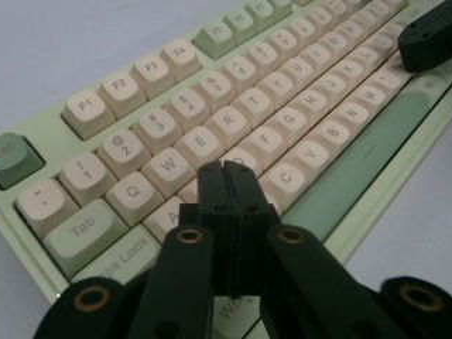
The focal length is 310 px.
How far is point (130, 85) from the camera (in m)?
0.146
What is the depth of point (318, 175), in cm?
13.8
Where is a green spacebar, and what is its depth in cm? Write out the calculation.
Location: (317, 212)
Edges: (345, 151), (373, 177)
Span in the image = √((373 - 345)² + (177 - 151)²) = 38 px
True span ≈ 1.7 cm
Distance from the camera = focal length × true span / span in the image = 310 × 1.7 / 38 = 13.9 cm
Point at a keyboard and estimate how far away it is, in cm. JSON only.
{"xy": [278, 91], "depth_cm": 15.9}
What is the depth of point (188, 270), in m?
0.061
